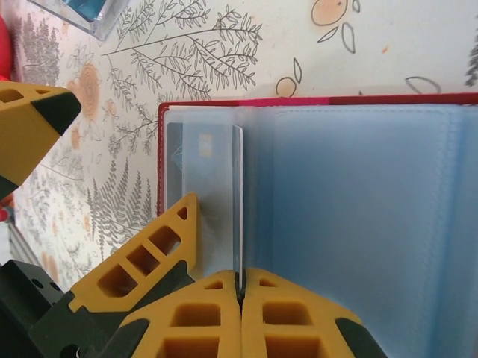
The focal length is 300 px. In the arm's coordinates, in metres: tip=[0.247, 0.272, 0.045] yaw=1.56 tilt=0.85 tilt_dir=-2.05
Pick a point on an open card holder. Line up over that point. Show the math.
Open card holder: pixel (299, 100)
Spot straight below the gripper: (294, 260)
Gap right in the picture ≈ -0.001 m
Gap up in the picture ≈ 0.061 m
Picture right, in the arm's axes = (cos(yaw), sin(yaw)) = (cos(1.56), sin(1.56)) = (0.011, 1.000)
Picture up, in the arm's axes = (-sin(yaw), cos(yaw)) = (-1.000, 0.011)
Move = gap right × picture right + gap up × picture up = -0.001 × (0.011, 1.000) + 0.061 × (-1.000, 0.011) = (-0.061, 0.000) m
Goal = tip + move = (0.247, 0.272) + (-0.061, 0.000) = (0.186, 0.272) m
Length of the move = √((-0.061)² + 0.000²) = 0.061 m
Already lined up (within 0.02 m)? 0.061 ≥ 0.02, so no
